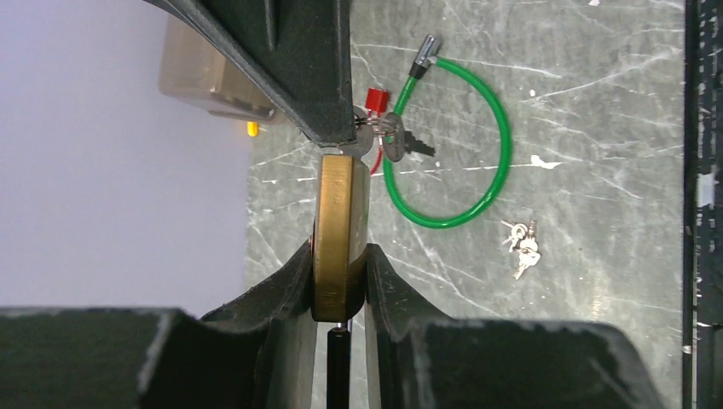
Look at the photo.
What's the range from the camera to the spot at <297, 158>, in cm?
around 68.8 centimetres
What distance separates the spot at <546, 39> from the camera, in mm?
around 420 millimetres
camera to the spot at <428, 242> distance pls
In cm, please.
around 50.6 centimetres
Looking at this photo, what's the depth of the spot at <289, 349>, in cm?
around 6.4 centimetres
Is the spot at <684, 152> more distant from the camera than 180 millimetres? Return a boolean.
true
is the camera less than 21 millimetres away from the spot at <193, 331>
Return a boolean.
false
